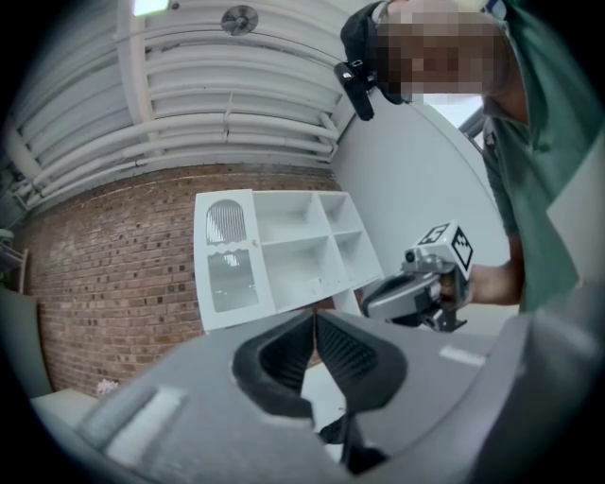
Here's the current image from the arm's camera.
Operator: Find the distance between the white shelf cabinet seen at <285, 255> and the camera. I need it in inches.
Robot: It's about 36.1 inches away.
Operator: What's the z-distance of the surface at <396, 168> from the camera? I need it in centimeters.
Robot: 95.4 centimeters, roughly.
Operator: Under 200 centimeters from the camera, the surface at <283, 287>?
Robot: yes
